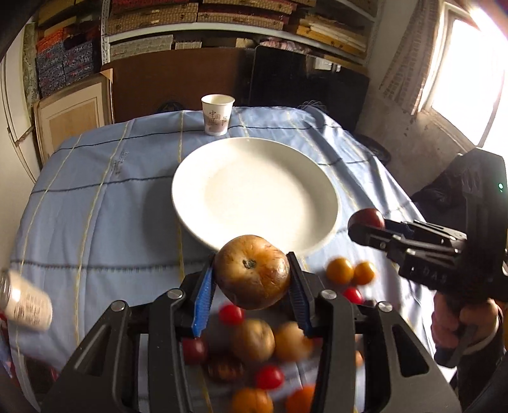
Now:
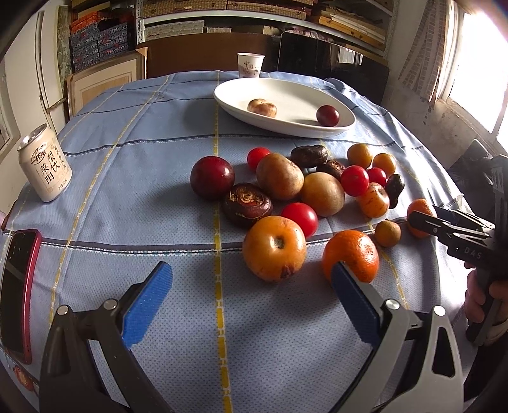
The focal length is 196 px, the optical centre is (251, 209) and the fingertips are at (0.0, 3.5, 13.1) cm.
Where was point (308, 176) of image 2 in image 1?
[278, 335]
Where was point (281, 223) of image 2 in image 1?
[253, 401]
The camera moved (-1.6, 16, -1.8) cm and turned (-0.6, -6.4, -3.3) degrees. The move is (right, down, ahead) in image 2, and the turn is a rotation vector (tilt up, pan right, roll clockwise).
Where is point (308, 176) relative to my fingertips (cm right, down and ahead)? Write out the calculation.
Match in image 1: (278, 335)
Lens distortion: too large to triangulate
Depth ≈ 18.2 cm
Right of the camera ≈ 5.5 cm
Down from the camera ≈ -3.2 cm
From the fingertips = (right, down, depth) - fingertips = (5.5, -3.2, 18.2) - (0.0, 3.5, 13.1) = (5.5, -6.7, 5.1) cm
Is that point where the fingertips would close? no
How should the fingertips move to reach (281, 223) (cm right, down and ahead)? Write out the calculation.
Match in image 1: (253, 401)
Lens distortion: too large to triangulate
Depth ≈ 13.0 cm
Right of the camera = (x - centre x) · depth / focal length = (281 - 251) · 13.0 / 196 = 2.0 cm
Down from the camera = (y - centre y) · depth / focal length = (223 - 209) · 13.0 / 196 = 0.9 cm
From the fingertips = (right, down, depth) - fingertips = (2.0, 0.9, 13.0) - (0.0, 3.5, 13.1) = (2.0, -2.6, -0.1) cm
Is that point where the fingertips would close? no
